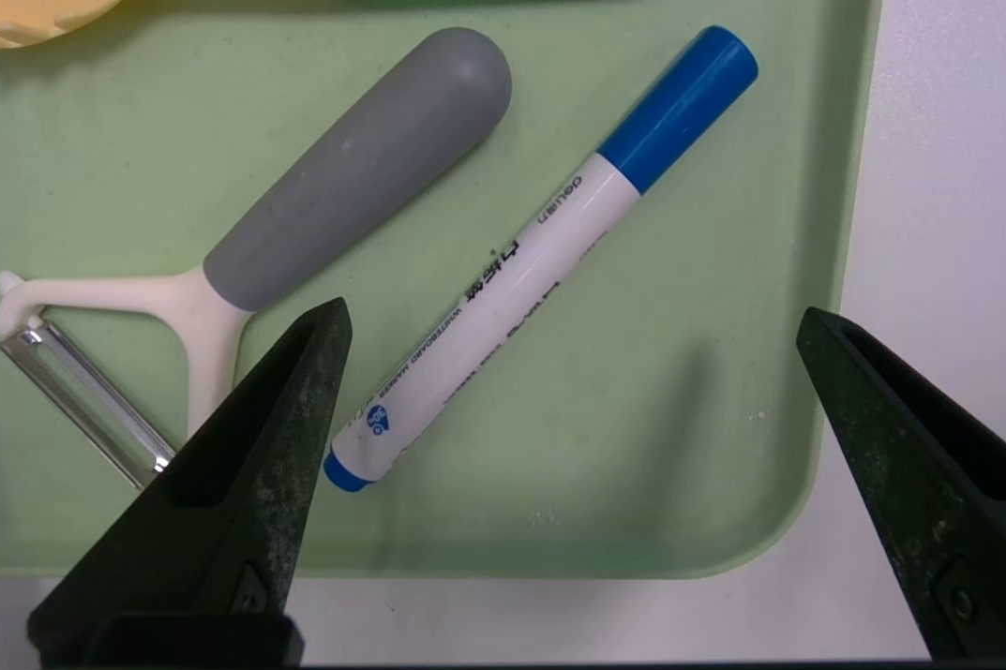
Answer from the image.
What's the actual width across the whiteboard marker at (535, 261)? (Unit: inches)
0.6

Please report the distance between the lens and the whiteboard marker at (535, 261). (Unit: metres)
0.145

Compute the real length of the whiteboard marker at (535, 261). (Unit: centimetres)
14.6

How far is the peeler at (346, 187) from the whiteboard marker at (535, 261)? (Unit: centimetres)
4.7

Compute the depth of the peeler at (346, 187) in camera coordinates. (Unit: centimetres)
13.8

